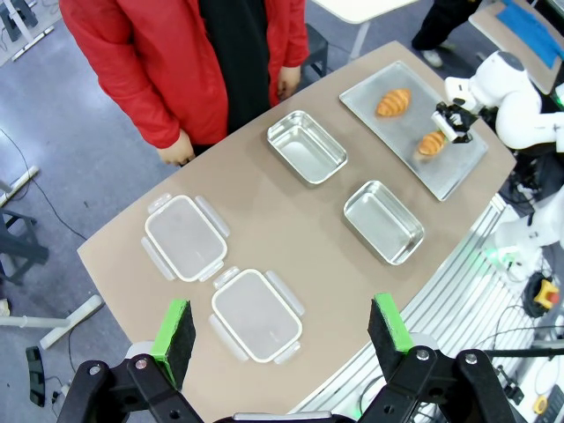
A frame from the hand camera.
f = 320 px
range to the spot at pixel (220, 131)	0.82 m.
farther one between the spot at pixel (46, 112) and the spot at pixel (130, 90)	The spot at pixel (46, 112).
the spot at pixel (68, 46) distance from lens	1.99 m.
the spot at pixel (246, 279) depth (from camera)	0.69 m.
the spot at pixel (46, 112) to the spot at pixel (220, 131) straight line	1.87 m.
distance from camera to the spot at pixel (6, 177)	1.58 m.
